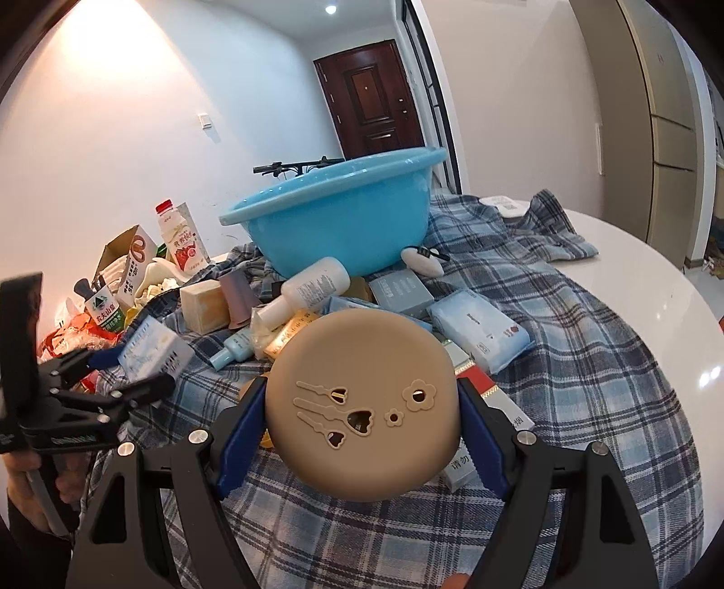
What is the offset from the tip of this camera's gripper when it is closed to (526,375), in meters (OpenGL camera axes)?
(0.111, -0.011, -0.032)

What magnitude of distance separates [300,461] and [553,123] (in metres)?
1.771

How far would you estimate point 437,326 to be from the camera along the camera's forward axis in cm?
21.1

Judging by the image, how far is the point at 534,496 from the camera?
4.6cm

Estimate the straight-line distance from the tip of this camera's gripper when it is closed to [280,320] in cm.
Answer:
13.6

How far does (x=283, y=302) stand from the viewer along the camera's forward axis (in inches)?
9.58

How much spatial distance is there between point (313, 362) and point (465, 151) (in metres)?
1.536

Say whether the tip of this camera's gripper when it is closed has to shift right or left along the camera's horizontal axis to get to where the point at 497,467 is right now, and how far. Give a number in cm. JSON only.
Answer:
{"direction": "right", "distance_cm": 3.8}

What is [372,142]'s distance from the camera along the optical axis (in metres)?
3.471

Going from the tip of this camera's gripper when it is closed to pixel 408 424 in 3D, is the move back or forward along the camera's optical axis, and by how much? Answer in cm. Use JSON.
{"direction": "back", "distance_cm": 3.7}

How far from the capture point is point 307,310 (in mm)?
240

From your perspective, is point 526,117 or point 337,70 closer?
point 526,117

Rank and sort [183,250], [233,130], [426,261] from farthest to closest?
[233,130] → [183,250] → [426,261]

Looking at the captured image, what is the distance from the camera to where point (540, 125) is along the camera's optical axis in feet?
3.418

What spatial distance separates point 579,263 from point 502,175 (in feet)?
4.447

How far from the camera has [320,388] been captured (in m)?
0.099

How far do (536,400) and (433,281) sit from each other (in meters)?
0.154

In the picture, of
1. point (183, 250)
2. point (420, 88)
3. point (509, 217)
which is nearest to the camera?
point (509, 217)

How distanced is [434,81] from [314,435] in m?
2.649

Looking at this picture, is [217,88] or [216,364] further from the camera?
[217,88]

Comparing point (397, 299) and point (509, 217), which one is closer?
point (397, 299)

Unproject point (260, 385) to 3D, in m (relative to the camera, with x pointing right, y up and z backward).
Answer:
(-0.041, -0.032, -0.103)

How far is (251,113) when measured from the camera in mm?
1475

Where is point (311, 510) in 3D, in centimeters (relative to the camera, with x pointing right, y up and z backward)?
(-2.9, -11.9, -12.8)

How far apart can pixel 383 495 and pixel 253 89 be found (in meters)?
2.321

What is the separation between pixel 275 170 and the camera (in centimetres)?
124.4

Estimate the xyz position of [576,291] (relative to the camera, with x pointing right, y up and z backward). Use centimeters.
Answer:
(20.2, 1.3, -20.5)
